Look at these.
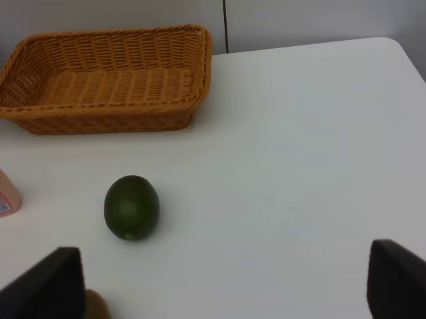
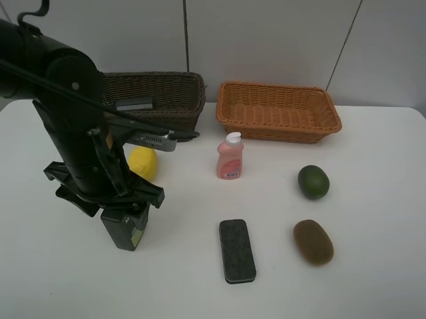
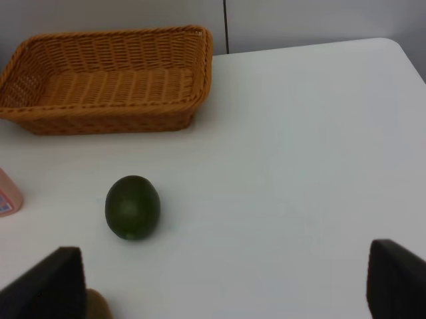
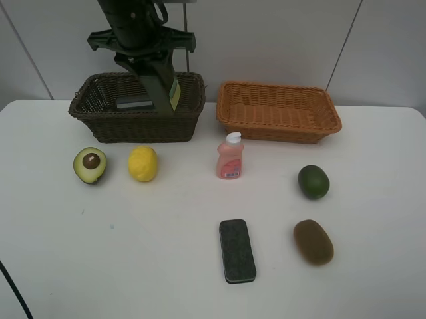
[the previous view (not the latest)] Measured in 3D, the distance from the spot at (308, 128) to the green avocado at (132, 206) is 0.258 metres.
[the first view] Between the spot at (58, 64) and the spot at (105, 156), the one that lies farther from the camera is the spot at (58, 64).
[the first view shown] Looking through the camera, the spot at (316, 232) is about 0.423 metres away.
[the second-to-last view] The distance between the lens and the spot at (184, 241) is 0.430 metres.
